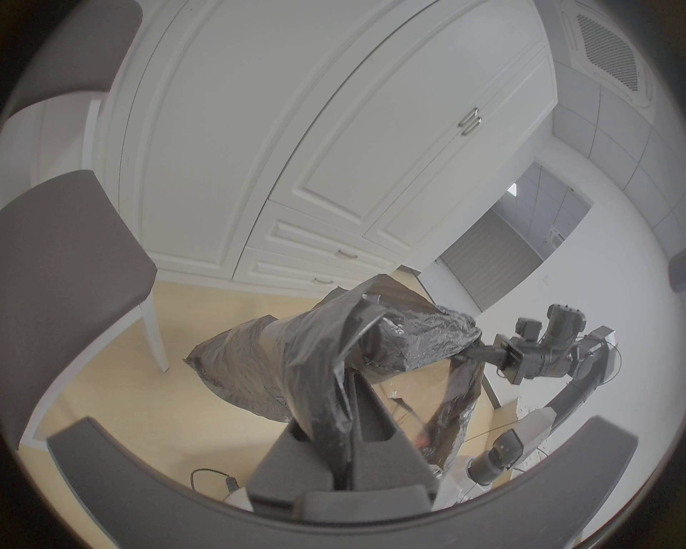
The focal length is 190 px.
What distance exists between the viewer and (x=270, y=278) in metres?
0.738

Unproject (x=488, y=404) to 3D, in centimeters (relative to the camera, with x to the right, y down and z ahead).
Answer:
(161.6, 143.4, 143.6)

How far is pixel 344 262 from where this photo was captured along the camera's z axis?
832 millimetres

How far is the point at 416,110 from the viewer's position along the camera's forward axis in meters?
0.389

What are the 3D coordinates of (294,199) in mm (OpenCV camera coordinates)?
(-139, -219, 506)

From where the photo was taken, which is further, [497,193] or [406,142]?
[497,193]

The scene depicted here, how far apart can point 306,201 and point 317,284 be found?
0.459 m

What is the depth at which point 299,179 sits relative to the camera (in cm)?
46.3

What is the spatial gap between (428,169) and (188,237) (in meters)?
0.823

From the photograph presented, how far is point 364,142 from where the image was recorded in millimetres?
436

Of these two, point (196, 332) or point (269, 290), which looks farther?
point (269, 290)

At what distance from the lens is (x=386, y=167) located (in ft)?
1.718

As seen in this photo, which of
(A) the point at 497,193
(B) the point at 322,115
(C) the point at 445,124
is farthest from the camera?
(A) the point at 497,193

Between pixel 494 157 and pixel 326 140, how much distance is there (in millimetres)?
791

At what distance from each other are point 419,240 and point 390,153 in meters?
0.527

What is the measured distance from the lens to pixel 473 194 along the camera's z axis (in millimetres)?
763

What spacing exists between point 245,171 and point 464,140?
0.737 meters

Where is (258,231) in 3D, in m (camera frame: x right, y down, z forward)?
(-0.262, -0.136, 0.543)

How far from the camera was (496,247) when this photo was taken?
15.440 ft

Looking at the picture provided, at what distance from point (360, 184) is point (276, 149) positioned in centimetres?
27.3

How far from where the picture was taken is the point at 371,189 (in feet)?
1.884

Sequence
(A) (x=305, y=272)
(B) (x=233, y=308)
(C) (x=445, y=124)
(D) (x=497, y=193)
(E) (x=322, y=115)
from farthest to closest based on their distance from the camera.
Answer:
(D) (x=497, y=193) > (A) (x=305, y=272) > (B) (x=233, y=308) > (C) (x=445, y=124) > (E) (x=322, y=115)

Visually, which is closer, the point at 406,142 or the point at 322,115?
the point at 322,115
